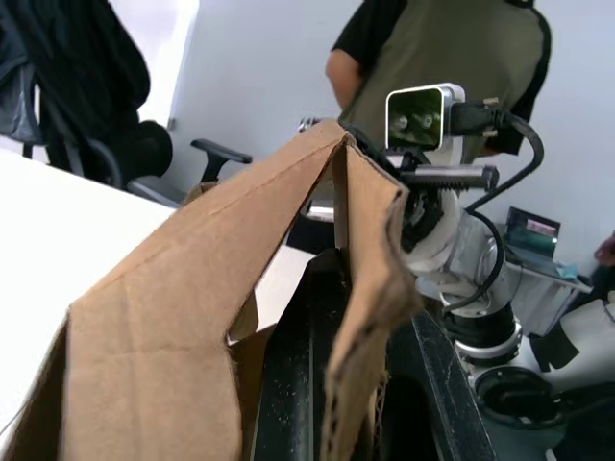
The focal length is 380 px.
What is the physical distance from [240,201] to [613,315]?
0.389 metres

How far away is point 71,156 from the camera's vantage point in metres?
0.929

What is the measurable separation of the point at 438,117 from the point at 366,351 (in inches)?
7.87

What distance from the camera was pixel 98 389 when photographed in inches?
2.52

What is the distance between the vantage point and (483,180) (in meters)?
0.195

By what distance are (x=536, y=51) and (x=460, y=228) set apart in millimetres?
915

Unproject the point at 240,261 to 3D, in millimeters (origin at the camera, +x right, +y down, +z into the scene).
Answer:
(-11, 5, 61)

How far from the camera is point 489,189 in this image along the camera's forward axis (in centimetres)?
19.8

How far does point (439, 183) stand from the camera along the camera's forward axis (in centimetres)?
21.1

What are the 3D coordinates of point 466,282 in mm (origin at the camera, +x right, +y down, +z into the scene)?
(125, 43, 296)

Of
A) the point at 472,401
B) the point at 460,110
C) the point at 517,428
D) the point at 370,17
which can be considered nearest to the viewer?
the point at 472,401

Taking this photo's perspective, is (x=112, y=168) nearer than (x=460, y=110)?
No

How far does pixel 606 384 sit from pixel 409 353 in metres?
0.369

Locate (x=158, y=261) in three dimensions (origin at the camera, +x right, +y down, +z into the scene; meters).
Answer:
(-0.024, 0.005, 0.061)

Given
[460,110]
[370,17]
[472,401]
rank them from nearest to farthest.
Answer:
[472,401] → [460,110] → [370,17]

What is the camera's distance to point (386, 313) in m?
0.062

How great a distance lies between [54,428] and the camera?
66 millimetres

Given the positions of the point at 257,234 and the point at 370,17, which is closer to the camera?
the point at 257,234

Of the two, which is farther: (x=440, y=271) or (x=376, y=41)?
(x=376, y=41)

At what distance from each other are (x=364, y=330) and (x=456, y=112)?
0.205m

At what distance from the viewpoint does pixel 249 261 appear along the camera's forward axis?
0.200 ft

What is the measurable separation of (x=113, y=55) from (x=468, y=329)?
1.110 meters

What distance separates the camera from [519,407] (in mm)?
346
